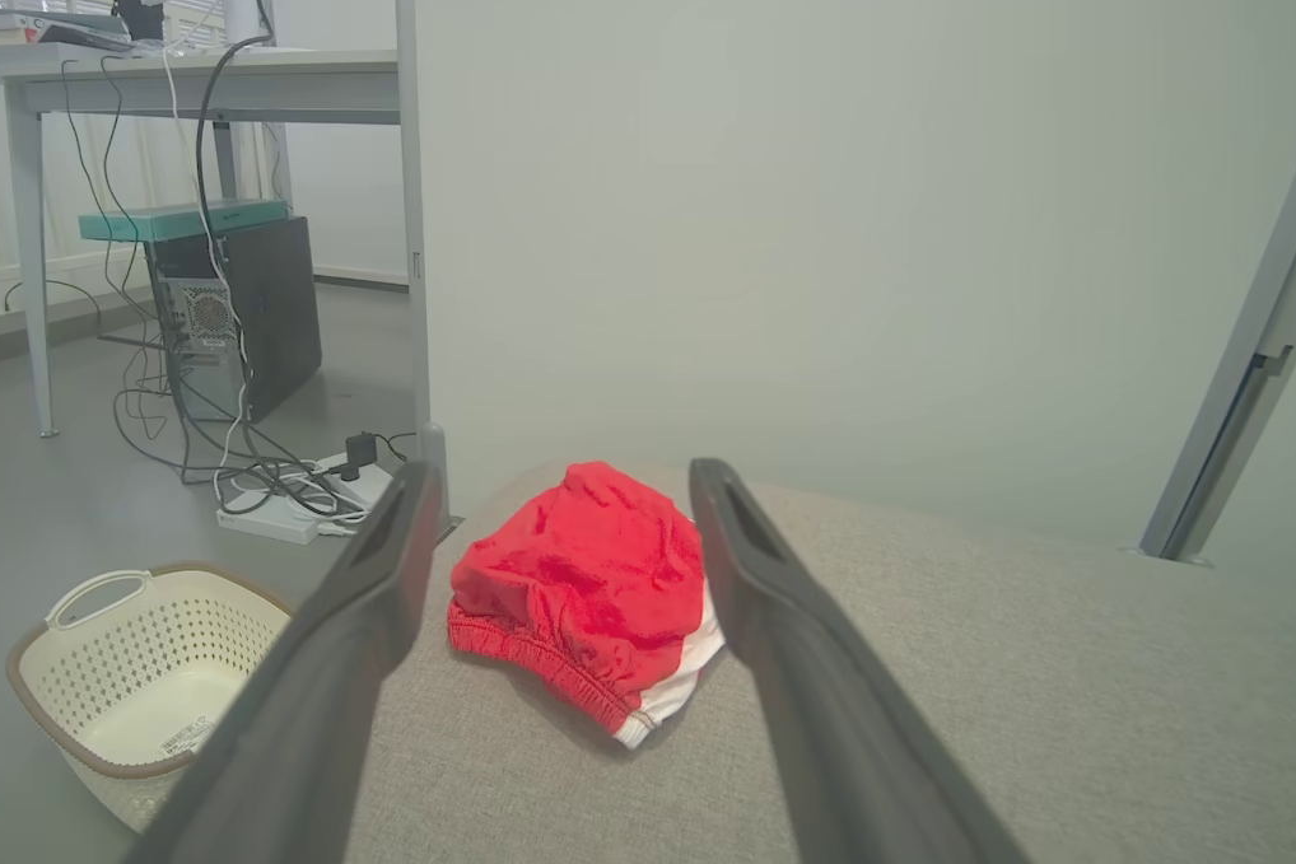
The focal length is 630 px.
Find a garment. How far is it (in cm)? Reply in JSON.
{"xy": [588, 584], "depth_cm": 35.9}
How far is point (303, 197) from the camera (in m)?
2.94
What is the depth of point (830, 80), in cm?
66.9
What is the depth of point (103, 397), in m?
1.74
